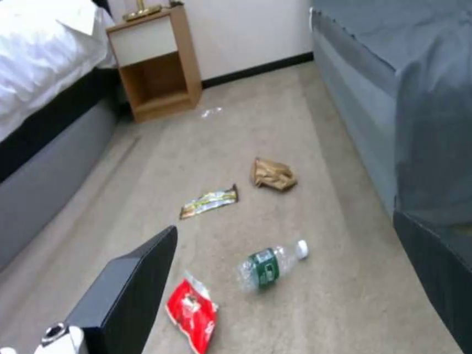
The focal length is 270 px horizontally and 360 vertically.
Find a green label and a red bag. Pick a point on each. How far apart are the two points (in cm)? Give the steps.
Green label: at (265, 261), depth ≈ 61.0 cm
Red bag: at (192, 310), depth ≈ 58.6 cm
Offset in the image plane ≈ 17.6 cm
Depth offset = 61.0 - 58.6 = 2.4 cm
Distance = sqrt(offset in the image plane^2 + depth offset^2) = sqrt(17.6^2 + 2.4^2) = 17.8 cm
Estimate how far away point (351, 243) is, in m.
0.687
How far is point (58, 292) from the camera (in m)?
0.779
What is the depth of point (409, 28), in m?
0.714
